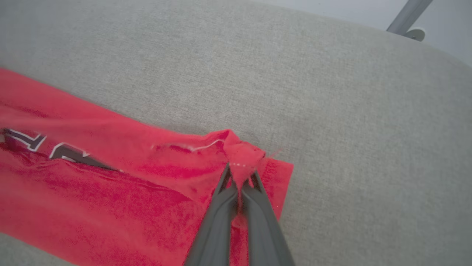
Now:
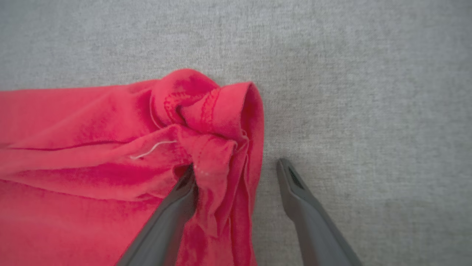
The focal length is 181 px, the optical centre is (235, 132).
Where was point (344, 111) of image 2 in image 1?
[331, 220]
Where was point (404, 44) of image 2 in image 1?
[375, 189]
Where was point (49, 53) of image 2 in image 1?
[145, 102]
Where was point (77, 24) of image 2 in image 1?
[172, 90]
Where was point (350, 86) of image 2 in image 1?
[338, 205]
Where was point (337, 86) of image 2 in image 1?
[331, 203]
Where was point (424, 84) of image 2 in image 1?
[380, 218]
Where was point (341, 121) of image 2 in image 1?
[328, 226]
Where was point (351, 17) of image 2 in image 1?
[350, 162]
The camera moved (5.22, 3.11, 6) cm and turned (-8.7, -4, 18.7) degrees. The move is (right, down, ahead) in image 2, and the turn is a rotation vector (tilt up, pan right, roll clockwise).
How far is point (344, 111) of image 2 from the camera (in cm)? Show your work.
Same point in image 1: (331, 220)
Lens distortion: small
Corrected for the turn = (331, 220) rotated by (8.7, 4, -18.7) degrees = (362, 155)
Disparity in y = 155 - 111 = 44 px
Pixels from centre = 155 - 132 = 23 px
Depth = (focal length * move down - pixels from centre * move ahead) / disparity = (181 * 3.11 - 23 * 6) / 44 = (562.91 - 138) / 44 = 424.91 / 44 = 9.7 cm
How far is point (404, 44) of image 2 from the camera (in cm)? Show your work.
Same point in image 1: (375, 189)
Lens distortion: too large to triangulate
Depth ≈ 9.4 cm
